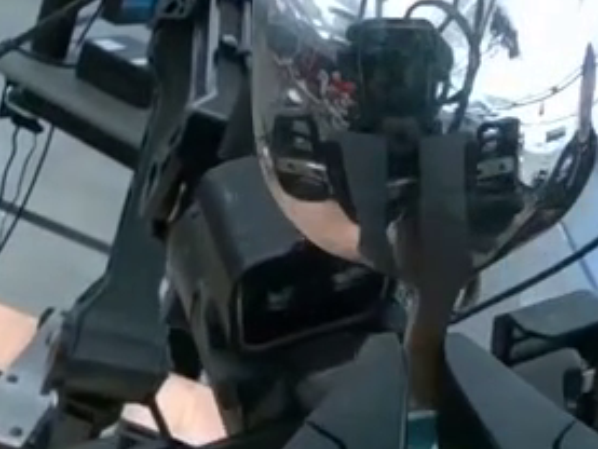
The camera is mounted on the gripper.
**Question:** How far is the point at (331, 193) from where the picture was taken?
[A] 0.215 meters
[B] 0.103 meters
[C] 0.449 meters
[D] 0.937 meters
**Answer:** [B] 0.103 meters

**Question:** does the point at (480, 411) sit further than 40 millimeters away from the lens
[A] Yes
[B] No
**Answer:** [A] Yes

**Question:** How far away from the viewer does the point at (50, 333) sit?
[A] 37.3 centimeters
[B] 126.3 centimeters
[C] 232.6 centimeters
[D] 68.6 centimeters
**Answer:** [D] 68.6 centimeters

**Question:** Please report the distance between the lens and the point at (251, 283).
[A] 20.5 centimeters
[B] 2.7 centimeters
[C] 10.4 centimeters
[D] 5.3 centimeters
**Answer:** [A] 20.5 centimeters

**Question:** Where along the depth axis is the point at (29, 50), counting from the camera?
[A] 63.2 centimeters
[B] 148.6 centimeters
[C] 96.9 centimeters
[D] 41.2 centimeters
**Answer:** [C] 96.9 centimeters

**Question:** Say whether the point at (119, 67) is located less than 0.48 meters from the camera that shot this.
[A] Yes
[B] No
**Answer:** [B] No

